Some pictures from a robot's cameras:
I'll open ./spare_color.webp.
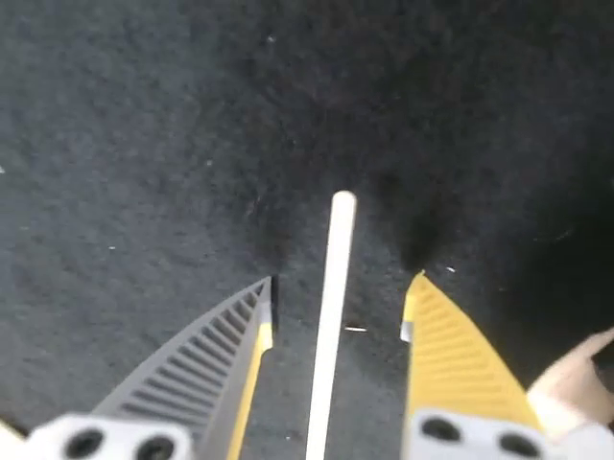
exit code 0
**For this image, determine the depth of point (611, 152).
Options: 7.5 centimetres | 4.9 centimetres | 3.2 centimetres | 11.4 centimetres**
11.4 centimetres

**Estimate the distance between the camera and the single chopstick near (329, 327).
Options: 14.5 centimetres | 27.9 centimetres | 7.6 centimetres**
14.5 centimetres

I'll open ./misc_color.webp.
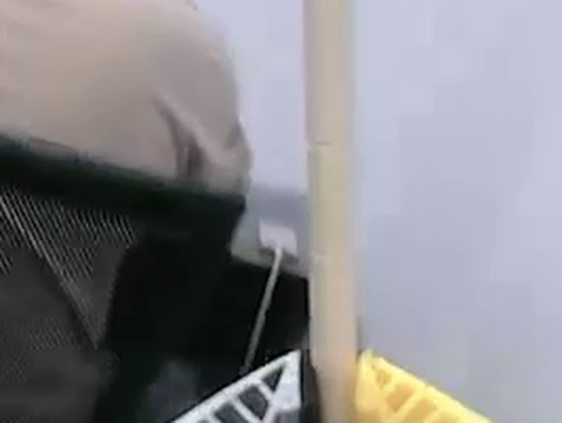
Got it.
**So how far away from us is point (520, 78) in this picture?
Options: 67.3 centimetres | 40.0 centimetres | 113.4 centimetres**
113.4 centimetres

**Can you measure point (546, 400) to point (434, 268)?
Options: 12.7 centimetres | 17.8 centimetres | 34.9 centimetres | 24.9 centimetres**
24.9 centimetres

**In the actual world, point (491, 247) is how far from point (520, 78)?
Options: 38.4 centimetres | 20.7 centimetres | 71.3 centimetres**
20.7 centimetres

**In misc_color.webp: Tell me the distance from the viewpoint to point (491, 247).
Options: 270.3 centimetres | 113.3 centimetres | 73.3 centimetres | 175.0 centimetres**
113.3 centimetres

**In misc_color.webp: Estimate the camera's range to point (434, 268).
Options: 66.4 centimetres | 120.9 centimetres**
120.9 centimetres

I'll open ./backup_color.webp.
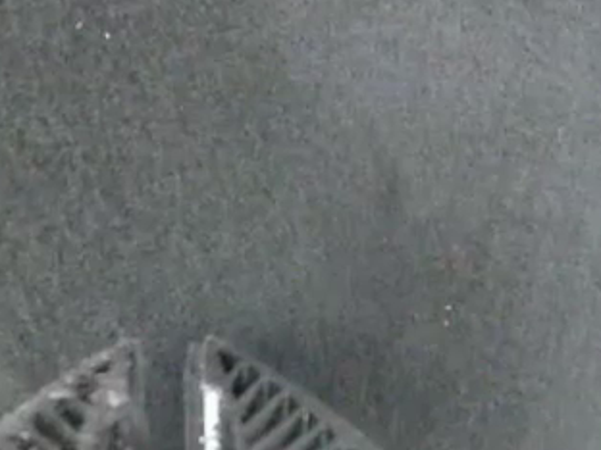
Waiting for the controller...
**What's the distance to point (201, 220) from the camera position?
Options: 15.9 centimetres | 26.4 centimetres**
15.9 centimetres

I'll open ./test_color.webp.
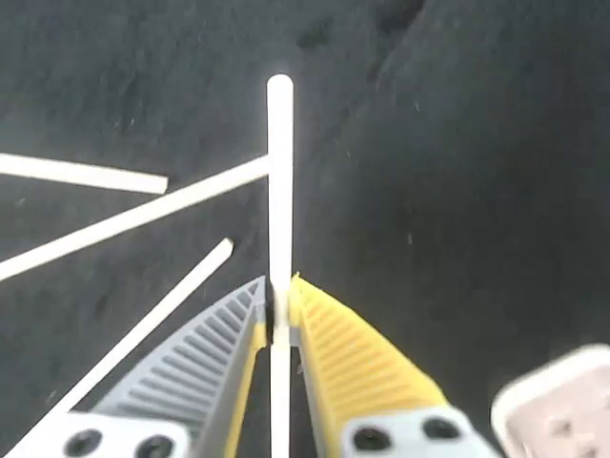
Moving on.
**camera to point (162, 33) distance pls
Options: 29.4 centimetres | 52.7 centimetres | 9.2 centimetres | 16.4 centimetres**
16.4 centimetres

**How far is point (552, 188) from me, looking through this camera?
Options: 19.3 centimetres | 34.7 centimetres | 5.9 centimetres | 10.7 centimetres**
19.3 centimetres

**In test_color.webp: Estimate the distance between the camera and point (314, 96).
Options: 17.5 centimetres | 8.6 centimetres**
17.5 centimetres

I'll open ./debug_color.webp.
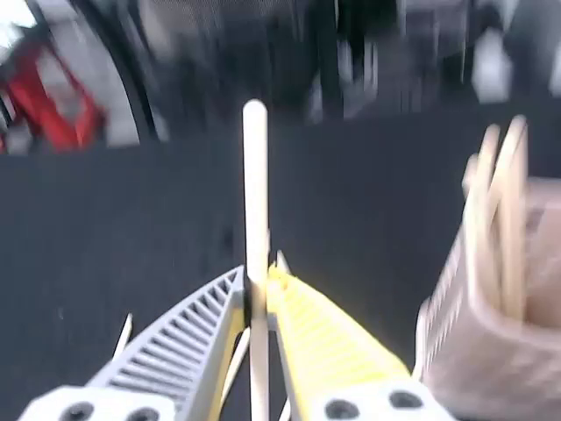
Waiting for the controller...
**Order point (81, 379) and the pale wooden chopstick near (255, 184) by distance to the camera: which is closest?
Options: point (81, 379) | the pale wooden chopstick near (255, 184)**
the pale wooden chopstick near (255, 184)

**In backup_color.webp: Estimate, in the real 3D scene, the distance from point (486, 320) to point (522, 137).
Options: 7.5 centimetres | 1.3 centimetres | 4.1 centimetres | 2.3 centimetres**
4.1 centimetres

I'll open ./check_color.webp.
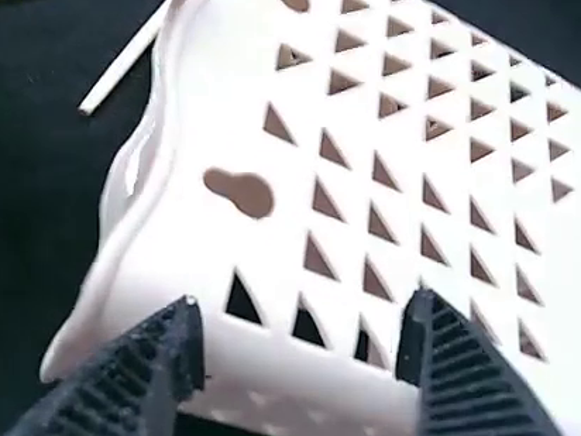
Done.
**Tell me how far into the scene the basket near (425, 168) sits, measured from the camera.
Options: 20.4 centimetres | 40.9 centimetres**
20.4 centimetres

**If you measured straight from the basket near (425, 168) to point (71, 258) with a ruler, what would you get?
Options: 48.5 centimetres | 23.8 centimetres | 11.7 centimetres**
11.7 centimetres

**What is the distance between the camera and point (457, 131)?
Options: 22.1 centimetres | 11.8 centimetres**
22.1 centimetres

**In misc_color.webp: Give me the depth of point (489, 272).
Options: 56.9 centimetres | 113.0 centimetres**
113.0 centimetres

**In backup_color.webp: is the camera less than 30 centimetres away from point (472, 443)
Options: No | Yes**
Yes

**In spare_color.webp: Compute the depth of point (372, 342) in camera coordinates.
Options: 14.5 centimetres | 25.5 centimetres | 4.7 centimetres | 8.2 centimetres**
14.5 centimetres

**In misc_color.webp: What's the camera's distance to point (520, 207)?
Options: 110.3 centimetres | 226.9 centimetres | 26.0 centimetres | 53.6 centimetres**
110.3 centimetres

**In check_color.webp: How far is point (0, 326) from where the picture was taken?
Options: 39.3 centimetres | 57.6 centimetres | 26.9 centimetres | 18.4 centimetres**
18.4 centimetres

